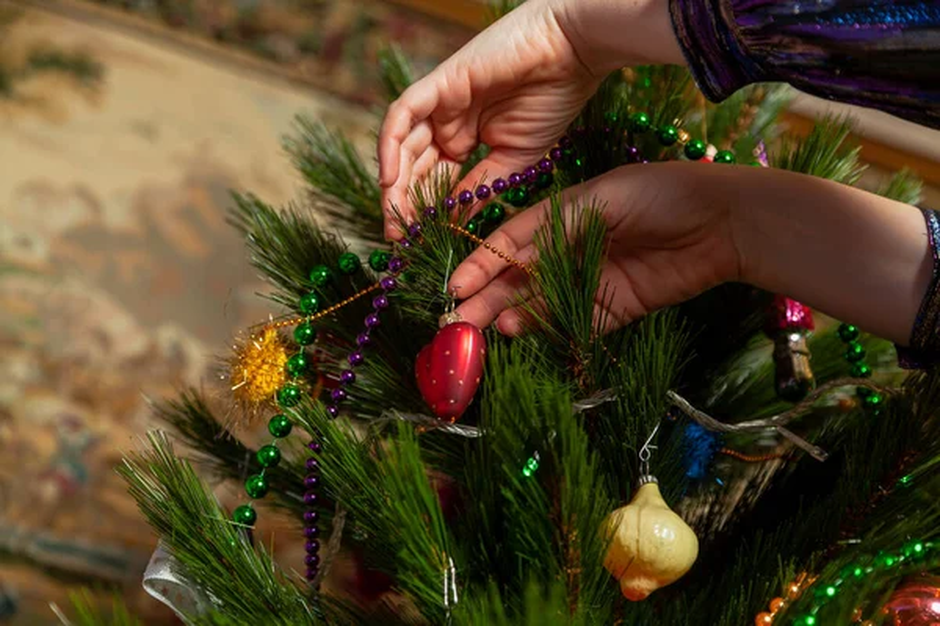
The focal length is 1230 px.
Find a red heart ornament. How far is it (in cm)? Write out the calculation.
Position in the image: (451, 370)
Edges: (439, 418), (462, 323)
Size in the image = √((462 - 439)² + (418 - 323)²) = 98 px
True size ≈ 5.5 cm
Depth = focal length · true size / size in the image = 1230 · 5.5 / 98 = 69.0 cm
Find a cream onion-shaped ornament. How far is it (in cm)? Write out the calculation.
Position in the image: (647, 540)
Edges: (644, 598), (654, 431)
Size in the image = √((654 - 644)² + (598 - 431)²) = 167 px
True size ≈ 8.3 cm
Depth = focal length · true size / size in the image = 1230 · 8.3 / 167 = 61.1 cm
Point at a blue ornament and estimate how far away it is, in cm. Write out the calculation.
Position in the image: (699, 449)
Edges: (694, 479), (702, 426)
Size in the image = √((702 - 694)² + (479 - 426)²) = 54 px
True size ≈ 3.2 cm
Depth = focal length · true size / size in the image = 1230 · 3.2 / 54 = 72.9 cm
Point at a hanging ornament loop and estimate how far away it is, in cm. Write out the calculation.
Position in the image: (646, 459)
Edges: (643, 484), (657, 423)
Size in the image = √((657 - 643)² + (484 - 423)²) = 63 px
True size ≈ 3.3 cm
Depth = focal length · true size / size in the image = 1230 · 3.3 / 63 = 64.4 cm
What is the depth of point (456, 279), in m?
0.719
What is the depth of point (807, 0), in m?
0.623
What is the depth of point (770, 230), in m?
0.709
